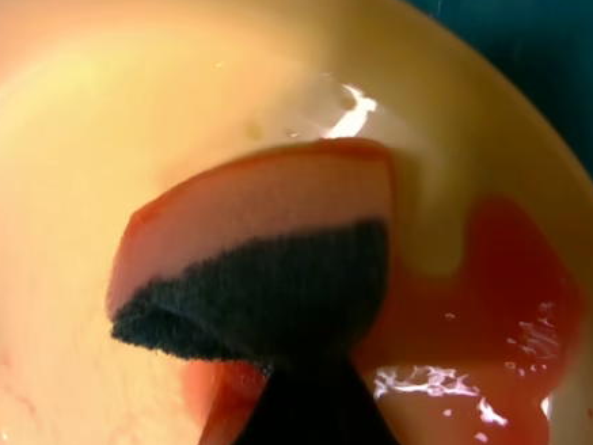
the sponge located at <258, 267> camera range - 9 cm
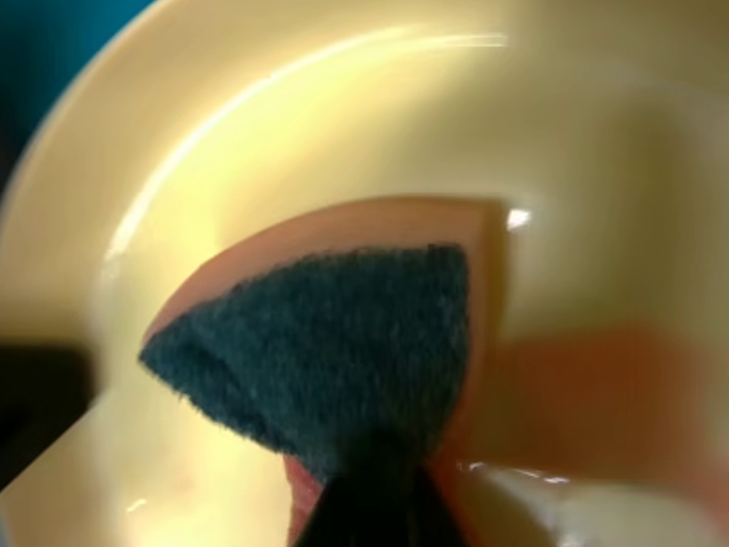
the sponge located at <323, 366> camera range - 9 cm
